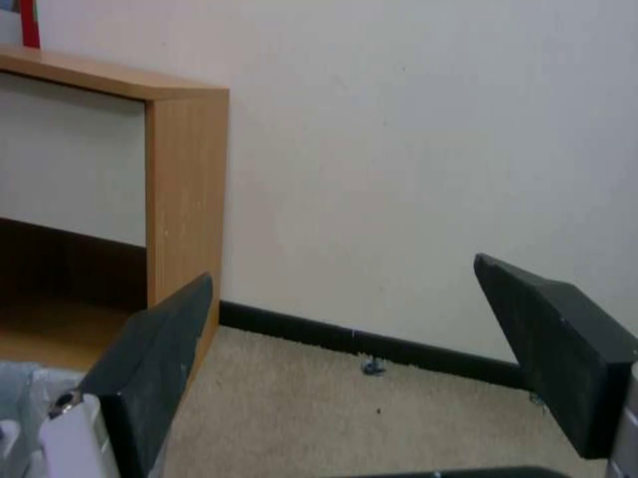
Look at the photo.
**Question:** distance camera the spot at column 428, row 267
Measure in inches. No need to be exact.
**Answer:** 31

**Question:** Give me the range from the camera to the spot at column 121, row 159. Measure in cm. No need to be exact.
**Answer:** 43

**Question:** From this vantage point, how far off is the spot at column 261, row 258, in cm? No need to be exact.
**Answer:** 81

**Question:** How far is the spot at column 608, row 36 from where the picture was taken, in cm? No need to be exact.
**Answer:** 64

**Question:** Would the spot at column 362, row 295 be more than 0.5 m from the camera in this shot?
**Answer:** yes

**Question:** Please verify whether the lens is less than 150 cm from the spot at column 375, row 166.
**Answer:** yes

